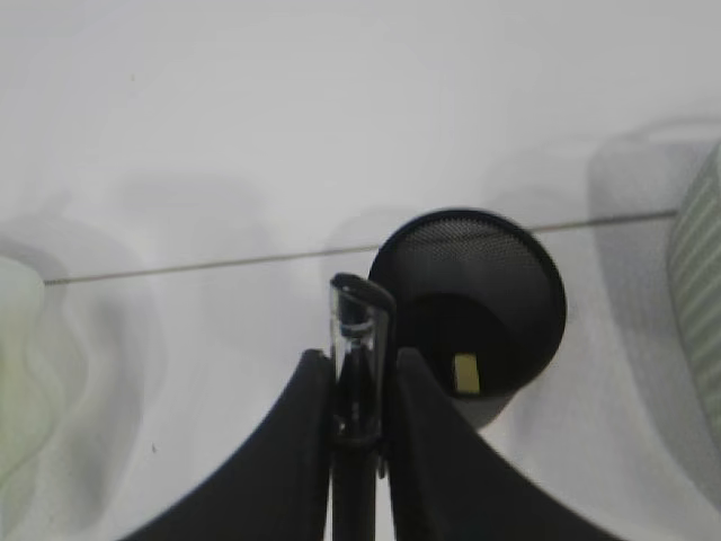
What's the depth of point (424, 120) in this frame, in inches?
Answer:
15.1
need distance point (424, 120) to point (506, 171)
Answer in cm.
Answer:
6.8
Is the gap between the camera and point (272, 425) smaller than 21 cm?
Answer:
Yes
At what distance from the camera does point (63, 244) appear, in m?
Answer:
0.364
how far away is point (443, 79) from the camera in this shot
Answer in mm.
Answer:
396
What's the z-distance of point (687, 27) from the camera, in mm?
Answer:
397
